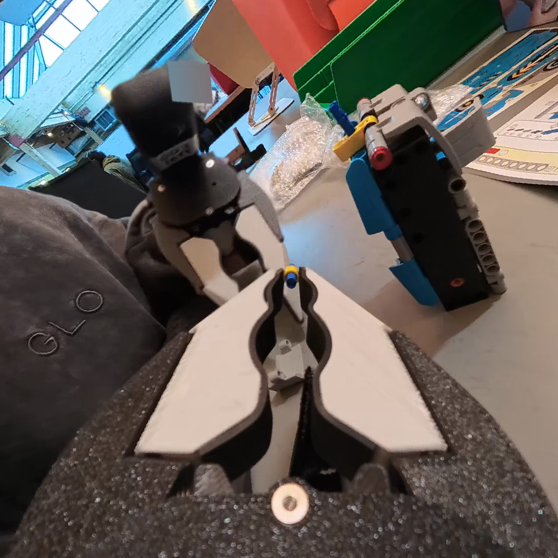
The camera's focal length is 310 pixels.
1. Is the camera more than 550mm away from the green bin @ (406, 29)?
no
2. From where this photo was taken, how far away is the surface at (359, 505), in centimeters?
4.8cm.
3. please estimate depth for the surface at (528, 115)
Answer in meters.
About 0.261m from the camera.
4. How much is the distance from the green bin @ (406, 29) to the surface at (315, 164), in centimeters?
Roughly 18.7cm in a straight line.
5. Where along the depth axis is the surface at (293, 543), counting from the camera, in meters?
Approximately 0.044m.
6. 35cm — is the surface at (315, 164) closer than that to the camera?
no
